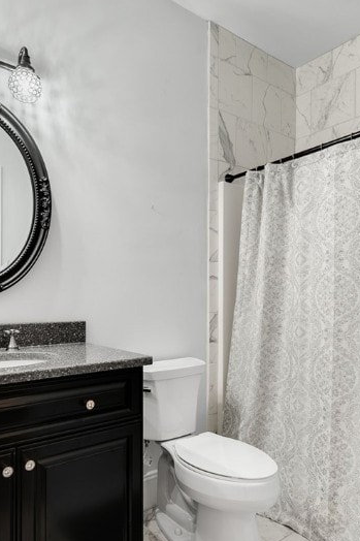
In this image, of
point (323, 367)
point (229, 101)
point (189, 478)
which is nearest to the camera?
point (189, 478)

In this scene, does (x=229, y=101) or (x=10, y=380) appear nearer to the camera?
(x=10, y=380)

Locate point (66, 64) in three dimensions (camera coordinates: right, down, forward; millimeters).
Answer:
(-511, -919, 1813)

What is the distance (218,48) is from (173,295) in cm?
149

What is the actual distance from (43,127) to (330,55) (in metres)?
2.04

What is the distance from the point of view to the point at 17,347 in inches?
59.5

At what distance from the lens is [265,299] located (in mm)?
2164

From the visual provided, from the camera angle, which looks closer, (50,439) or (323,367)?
(50,439)

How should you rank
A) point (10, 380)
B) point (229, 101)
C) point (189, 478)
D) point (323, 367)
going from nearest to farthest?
1. point (10, 380)
2. point (189, 478)
3. point (323, 367)
4. point (229, 101)

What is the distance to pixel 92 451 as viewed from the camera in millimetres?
1244

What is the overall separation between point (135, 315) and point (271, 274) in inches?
30.0

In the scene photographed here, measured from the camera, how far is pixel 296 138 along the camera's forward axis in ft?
9.66

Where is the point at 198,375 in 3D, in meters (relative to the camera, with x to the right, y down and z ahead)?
(0.09, 0.52, 1.95)

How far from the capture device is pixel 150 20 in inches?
84.1

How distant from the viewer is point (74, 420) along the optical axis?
121cm

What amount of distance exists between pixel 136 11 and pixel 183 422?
2062 mm

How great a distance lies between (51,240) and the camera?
1727mm

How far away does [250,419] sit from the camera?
85.8 inches

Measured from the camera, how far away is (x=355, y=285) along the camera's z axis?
1837 millimetres

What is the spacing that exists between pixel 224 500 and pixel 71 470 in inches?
24.7

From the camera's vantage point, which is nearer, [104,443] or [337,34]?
[104,443]

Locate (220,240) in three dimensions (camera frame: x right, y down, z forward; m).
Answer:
(0.23, -0.18, 2.40)

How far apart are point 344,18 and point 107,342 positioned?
2285 mm
